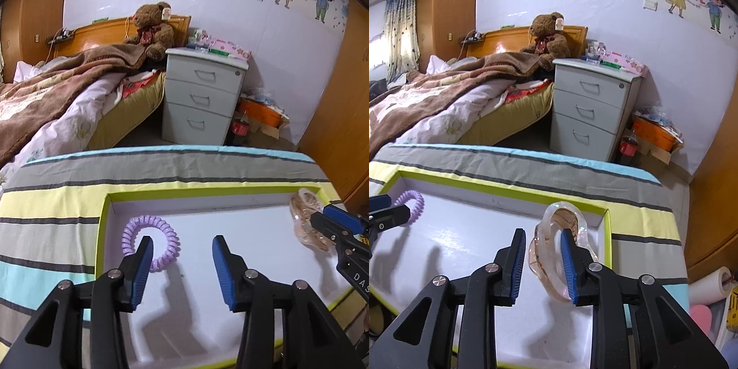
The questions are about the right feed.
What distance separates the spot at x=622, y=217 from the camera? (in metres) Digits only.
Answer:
0.199
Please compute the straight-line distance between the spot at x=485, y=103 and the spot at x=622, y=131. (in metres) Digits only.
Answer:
0.717
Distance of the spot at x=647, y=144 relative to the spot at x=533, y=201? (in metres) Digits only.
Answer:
0.979
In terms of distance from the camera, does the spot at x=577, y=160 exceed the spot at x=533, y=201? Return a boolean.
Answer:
true
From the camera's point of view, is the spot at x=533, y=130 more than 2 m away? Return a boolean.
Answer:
false
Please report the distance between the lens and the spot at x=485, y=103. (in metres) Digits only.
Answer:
0.646
